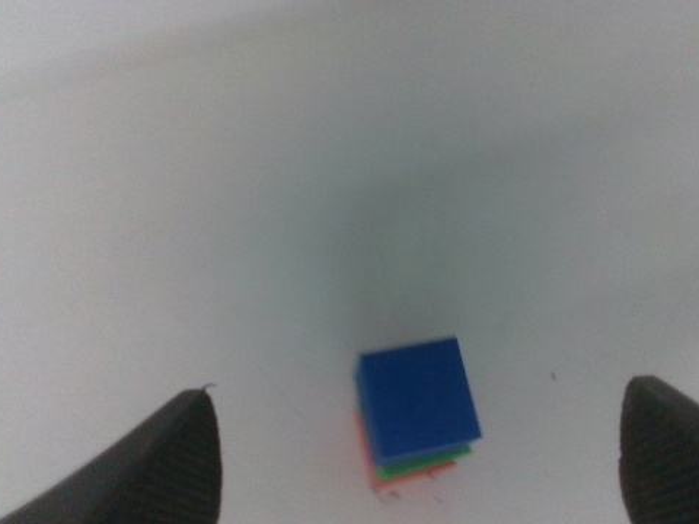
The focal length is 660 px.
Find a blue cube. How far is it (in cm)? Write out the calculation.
Location: (417, 402)
Opposite edges: (402, 348), (428, 453)
Size in pixels = sqrt((428 - 402)^2 + (453 - 348)^2) = 108 px
Real size ≈ 4.9 cm
Depth = focal length * real size / size in pixels = 660 * 4.9 / 108 = 29.9 cm
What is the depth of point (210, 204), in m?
0.481
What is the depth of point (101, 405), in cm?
42.4
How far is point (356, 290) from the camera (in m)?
0.474
